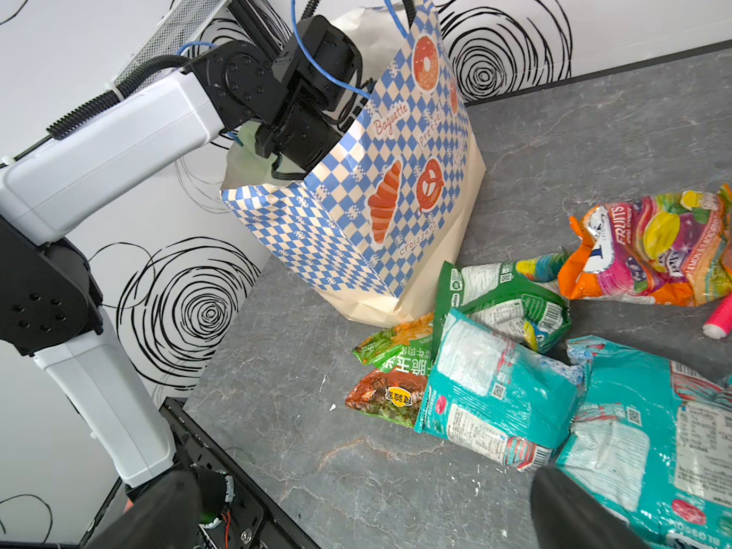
- Is the camera closer to pixel (377, 517) than to pixel (8, 91)?
= Yes.
- Could you estimate how far pixel (314, 313) is from the camera in cm? Leave out the unit.
= 62.9
- From this vantage point, how far off is pixel (35, 198) in cm? Leave out the unit.
= 27.8
- From this vantage point, how far off is pixel (287, 57) in cm? Leave out the unit.
= 35.5
- Compare the depth of pixel (380, 342) and pixel (309, 69); which is closer to the camera?
= pixel (309, 69)
- How far is pixel (377, 517) away from pixel (380, 342) in cm? Leave out the unit.
= 18.2
